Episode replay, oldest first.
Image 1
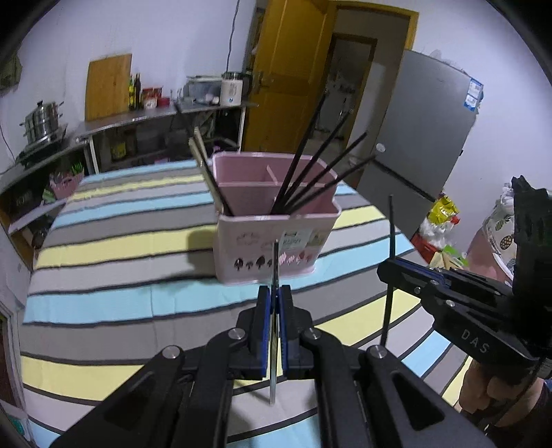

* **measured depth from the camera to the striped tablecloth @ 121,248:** 27.0 cm.
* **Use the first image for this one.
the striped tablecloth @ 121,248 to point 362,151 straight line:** 316.8 cm.
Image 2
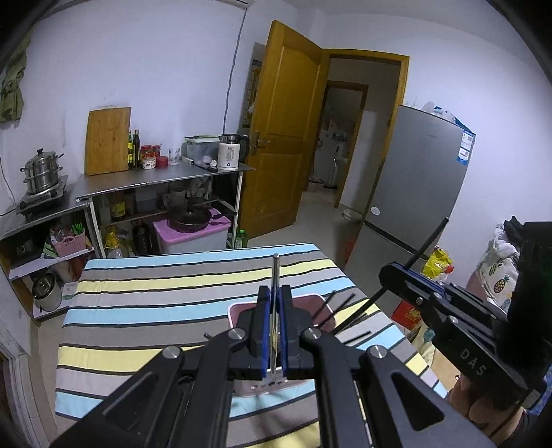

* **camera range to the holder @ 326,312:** 30.0 cm.
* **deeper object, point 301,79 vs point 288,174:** Point 288,174.
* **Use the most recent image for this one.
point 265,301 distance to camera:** 10.3 cm.
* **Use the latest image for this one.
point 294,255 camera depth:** 66.4 cm.
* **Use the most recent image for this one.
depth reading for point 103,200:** 101.5 cm.
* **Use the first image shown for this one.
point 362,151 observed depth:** 273.1 cm.
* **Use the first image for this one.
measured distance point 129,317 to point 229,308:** 13.0 cm.
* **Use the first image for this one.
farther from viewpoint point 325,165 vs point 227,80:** Point 227,80.
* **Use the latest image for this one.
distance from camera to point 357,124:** 257.2 cm.
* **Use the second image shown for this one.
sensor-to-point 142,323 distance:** 33.7 cm.
